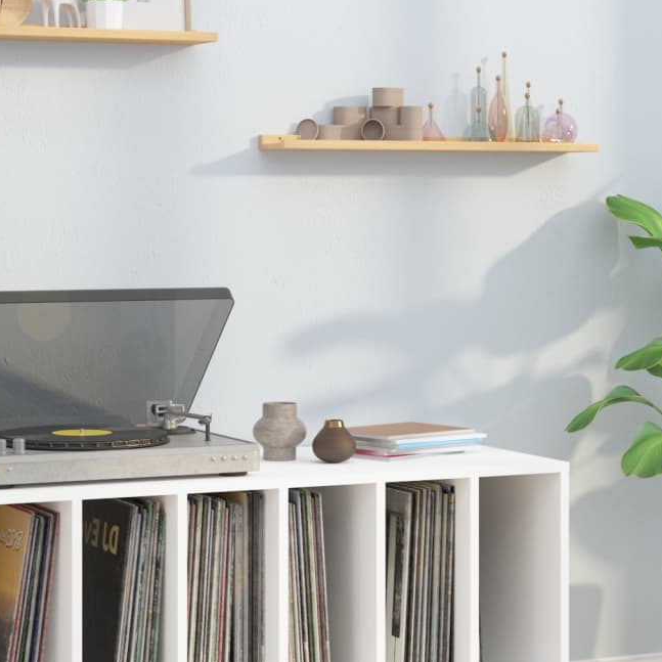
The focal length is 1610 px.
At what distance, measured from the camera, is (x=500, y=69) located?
3.95 m

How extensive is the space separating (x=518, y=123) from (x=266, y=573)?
132 cm

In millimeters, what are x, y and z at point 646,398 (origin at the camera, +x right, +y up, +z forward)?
(794, -171, 4101)

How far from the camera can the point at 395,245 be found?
3.86 meters

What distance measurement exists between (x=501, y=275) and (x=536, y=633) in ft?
3.02

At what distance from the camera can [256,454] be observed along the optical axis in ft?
10.6

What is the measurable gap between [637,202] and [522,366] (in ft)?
1.59

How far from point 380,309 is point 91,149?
0.79 meters

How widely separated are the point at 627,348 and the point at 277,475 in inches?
49.5

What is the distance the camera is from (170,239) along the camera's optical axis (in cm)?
363

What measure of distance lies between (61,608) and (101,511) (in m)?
0.25

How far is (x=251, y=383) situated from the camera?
3717 millimetres

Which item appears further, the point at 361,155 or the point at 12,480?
the point at 361,155

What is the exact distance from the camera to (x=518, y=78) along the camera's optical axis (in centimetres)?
398

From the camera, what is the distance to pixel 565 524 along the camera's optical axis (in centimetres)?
345

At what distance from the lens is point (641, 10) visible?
412cm

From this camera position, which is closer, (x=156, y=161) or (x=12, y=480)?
(x=12, y=480)

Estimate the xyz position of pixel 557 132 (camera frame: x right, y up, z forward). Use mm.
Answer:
(541, 475, 3921)

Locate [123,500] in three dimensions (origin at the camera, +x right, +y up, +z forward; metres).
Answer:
(-0.41, -0.34, 3.19)

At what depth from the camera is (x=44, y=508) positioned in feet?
10.3

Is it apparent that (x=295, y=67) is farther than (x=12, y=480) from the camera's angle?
Yes
